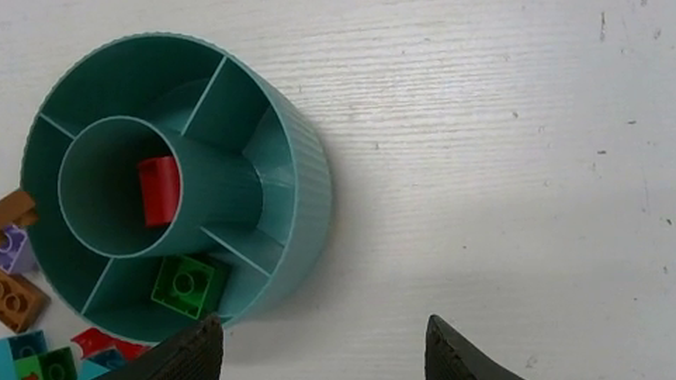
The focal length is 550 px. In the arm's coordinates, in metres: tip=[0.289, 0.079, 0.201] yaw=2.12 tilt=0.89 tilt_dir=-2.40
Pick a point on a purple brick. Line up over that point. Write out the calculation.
Purple brick: at (14, 258)
Where the gripper would land: (406, 287)
Gap right in the picture ~ -0.260 m
Gap up in the picture ~ 0.015 m
Picture right, in the arm's axes = (cos(yaw), sin(yaw)) = (cos(2.12), sin(2.12)) = (-0.522, 0.853)
Picture up, in the arm's axes = (-sin(yaw), cos(yaw)) = (-0.853, -0.522)
Move = gap right * picture right + gap up * picture up = -0.260 * (-0.522, 0.853) + 0.015 * (-0.853, -0.522) = (0.123, -0.230) m
New position = tip + move = (0.289, 0.079) + (0.123, -0.230) = (0.412, -0.151) m
Distance to move = sqrt(0.123**2 + (-0.230)**2) = 0.261 m
Lined up to begin with (within 0.02 m)? 0.261 >= 0.02, so no
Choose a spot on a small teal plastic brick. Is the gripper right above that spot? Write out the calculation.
Small teal plastic brick: at (2, 351)
Where the gripper would land: (406, 287)
Gap right in the picture ~ -0.264 m
Gap up in the picture ~ -0.047 m
Picture right, in the arm's axes = (cos(yaw), sin(yaw)) = (cos(2.12), sin(2.12)) = (-0.522, 0.853)
Picture up, in the arm's axes = (-sin(yaw), cos(yaw)) = (-0.853, -0.522)
Move = gap right * picture right + gap up * picture up = -0.264 * (-0.522, 0.853) + (-0.047) * (-0.853, -0.522) = (0.178, -0.201) m
New position = tip + move = (0.289, 0.079) + (0.178, -0.201) = (0.467, -0.122) m
Distance to move = sqrt(0.178**2 + (-0.201)**2) = 0.268 m
Lined up (within 0.02 m)? 0.268 >= 0.02, so no
